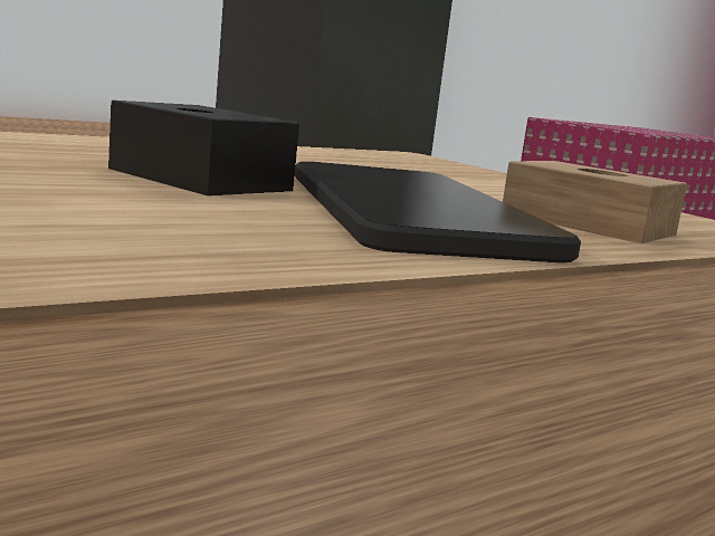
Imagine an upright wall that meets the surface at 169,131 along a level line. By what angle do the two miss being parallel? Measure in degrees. 0 deg.
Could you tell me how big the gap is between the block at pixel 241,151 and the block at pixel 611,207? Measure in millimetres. 90 millimetres.
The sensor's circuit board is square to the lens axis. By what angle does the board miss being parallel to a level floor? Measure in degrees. 76 deg.
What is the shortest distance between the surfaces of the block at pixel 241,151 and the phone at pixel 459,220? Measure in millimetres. 6 millimetres.
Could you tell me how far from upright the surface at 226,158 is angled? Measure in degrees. 0 deg.
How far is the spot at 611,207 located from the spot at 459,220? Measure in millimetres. 85 millimetres.
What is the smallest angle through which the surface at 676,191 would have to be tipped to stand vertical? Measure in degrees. 1 deg.
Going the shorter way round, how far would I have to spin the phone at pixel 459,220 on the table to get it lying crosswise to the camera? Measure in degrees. 77 deg.
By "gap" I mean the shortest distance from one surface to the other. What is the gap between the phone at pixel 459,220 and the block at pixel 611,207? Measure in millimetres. 8 millimetres.
